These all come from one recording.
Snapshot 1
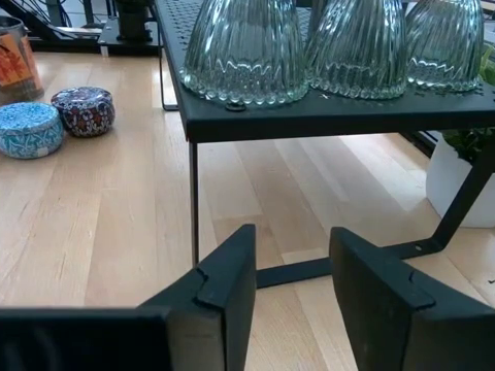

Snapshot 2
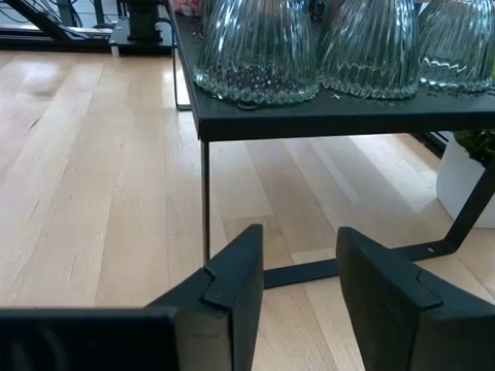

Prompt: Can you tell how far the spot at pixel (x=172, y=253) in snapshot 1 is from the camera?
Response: 260mm

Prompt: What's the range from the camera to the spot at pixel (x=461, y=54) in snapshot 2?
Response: 188mm

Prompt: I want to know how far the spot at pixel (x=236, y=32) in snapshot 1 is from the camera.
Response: 154mm

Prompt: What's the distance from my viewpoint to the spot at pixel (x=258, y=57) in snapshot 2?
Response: 155mm

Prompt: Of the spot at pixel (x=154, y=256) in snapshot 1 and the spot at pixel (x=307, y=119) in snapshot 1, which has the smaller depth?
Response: the spot at pixel (x=307, y=119) in snapshot 1

